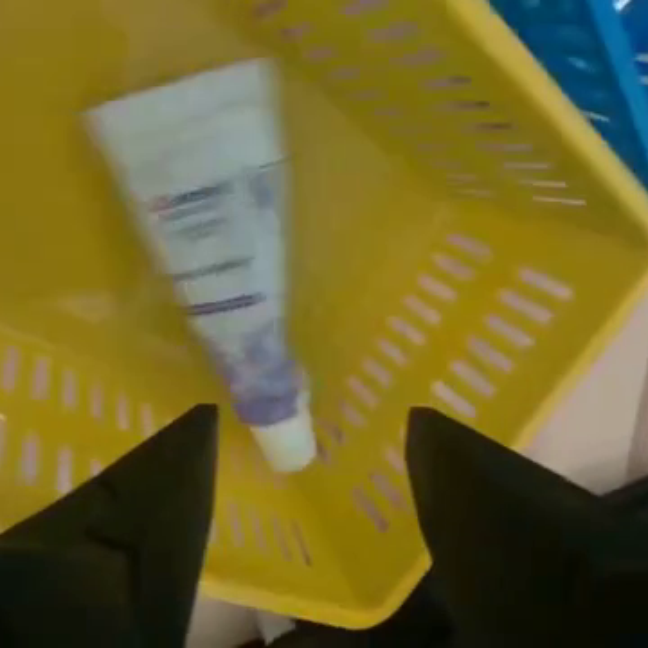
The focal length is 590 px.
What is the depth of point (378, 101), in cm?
12.9
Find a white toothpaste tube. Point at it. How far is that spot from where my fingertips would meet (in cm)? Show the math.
Where the fingertips would meet: at (324, 426), depth ≈ 10.9 cm
White toothpaste tube: at (211, 234), depth ≈ 12.5 cm
Ahead = object depth - fingertip depth = 12.5 - 10.9 = 1.6 cm
Right of the fingertips ≈ -2.3 cm
Down from the fingertips ≈ -3.8 cm
Distance = sqrt(ahead^2 + right^2 + down^2) = sqrt(1.6^2 + (-2.3)^2 + (-3.8)^2) = 4.7 cm
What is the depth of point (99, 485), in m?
0.07
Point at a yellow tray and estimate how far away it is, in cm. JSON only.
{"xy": [510, 308], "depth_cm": 14.2}
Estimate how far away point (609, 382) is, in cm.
22.4
